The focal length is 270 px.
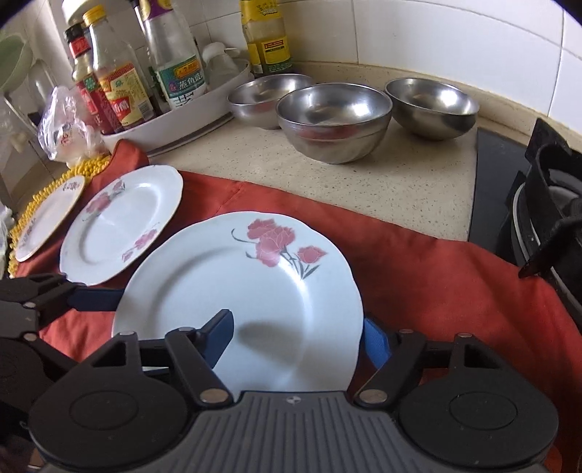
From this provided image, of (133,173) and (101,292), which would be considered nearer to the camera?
(101,292)

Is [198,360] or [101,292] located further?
[101,292]

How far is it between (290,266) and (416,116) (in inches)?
7.94

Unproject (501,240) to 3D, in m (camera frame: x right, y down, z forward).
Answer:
(0.172, -0.011, 0.175)

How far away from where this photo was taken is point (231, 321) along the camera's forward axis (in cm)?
13.6

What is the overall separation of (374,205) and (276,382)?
0.161 m

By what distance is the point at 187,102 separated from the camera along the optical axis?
312 millimetres

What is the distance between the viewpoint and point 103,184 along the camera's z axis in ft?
1.021

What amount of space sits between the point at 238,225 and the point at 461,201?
0.648 ft

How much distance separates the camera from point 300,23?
13.73 inches

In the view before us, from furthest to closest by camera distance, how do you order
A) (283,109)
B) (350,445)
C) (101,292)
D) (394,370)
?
(283,109) > (101,292) > (394,370) > (350,445)

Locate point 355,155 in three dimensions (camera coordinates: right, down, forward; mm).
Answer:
(58, -89, 232)

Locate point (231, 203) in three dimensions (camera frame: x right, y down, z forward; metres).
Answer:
(-0.055, -0.046, 0.244)

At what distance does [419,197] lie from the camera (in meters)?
0.222

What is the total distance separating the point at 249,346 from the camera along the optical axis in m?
0.158

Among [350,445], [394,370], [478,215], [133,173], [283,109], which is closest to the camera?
[350,445]

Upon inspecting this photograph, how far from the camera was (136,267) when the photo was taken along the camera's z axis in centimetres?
22.1

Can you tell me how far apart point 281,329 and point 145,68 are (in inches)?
16.32

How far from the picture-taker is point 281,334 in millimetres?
159

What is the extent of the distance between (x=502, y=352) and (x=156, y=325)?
0.221 metres

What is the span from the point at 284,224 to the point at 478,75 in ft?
1.235

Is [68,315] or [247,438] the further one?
[68,315]

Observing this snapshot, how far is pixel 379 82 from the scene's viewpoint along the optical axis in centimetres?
36.3
